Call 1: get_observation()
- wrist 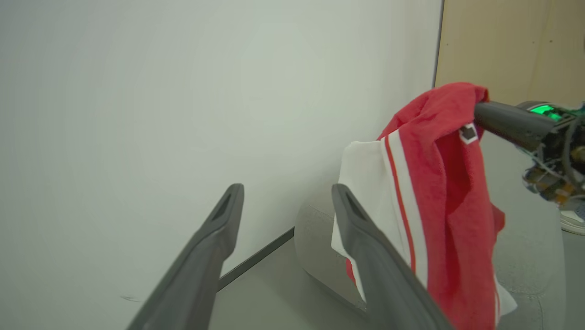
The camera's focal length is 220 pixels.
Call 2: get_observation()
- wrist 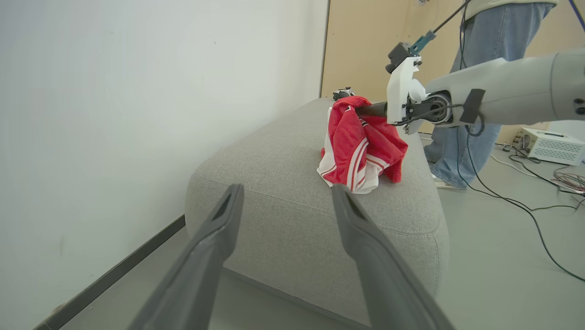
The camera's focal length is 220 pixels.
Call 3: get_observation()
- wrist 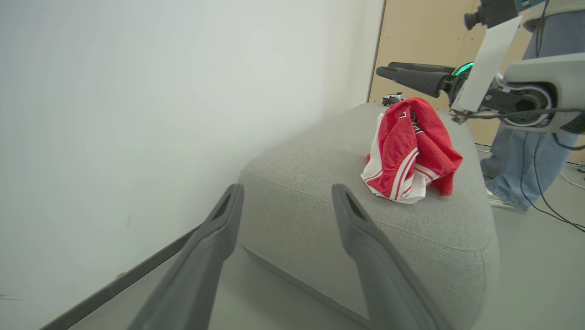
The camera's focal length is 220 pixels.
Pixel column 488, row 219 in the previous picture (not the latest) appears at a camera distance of 969mm.
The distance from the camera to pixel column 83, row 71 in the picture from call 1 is 458mm.
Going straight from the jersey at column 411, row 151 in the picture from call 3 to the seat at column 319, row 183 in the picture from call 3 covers 191mm.
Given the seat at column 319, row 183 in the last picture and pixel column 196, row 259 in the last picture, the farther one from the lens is the seat at column 319, row 183 in the last picture.
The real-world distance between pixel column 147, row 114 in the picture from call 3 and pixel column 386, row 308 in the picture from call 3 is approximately 687mm.
